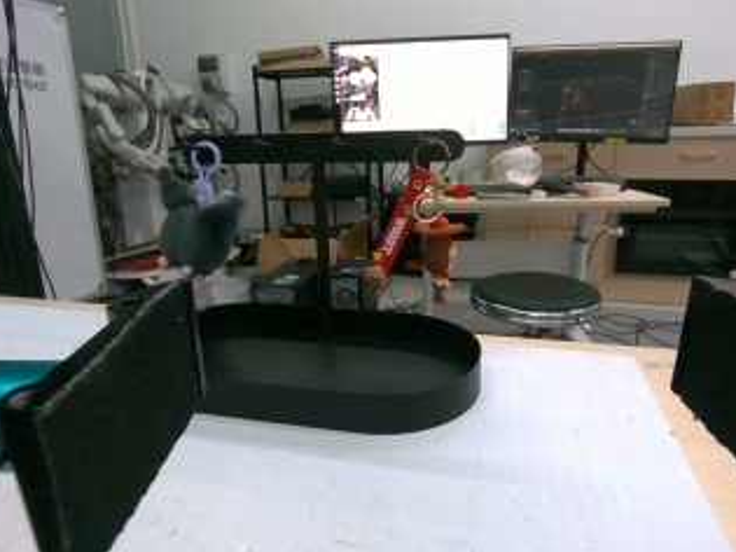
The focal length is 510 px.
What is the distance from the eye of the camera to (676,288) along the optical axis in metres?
2.396

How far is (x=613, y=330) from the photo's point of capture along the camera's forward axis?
2.241 metres

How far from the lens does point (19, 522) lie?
0.270 meters

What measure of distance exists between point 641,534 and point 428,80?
5.522ft

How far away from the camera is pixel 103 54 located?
3.320 metres

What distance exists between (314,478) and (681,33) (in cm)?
313.3

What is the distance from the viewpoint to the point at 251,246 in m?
3.285

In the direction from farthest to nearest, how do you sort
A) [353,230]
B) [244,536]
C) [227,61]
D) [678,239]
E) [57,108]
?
[227,61] → [353,230] → [678,239] → [57,108] → [244,536]

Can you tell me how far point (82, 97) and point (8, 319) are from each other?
2.359 meters

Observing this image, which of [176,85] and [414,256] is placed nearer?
[414,256]

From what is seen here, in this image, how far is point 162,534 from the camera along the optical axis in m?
0.260

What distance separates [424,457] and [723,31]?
3142 millimetres

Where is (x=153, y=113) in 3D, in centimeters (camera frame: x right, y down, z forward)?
(-118.3, -89.4, 282.4)

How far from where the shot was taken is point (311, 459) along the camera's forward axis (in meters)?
0.316

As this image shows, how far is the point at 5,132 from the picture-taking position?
1.298 metres

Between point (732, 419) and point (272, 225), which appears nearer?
point (732, 419)

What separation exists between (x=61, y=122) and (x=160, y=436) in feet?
8.455

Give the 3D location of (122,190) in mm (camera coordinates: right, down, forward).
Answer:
(-1403, -488, 2941)

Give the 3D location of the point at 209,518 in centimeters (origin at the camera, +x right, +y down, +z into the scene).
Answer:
(-8.4, 12.8, 26.9)

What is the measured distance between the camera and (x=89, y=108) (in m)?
2.524

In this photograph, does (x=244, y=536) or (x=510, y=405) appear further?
(x=510, y=405)

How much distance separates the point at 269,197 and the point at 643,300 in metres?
2.242

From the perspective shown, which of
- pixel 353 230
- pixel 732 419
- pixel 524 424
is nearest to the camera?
pixel 732 419
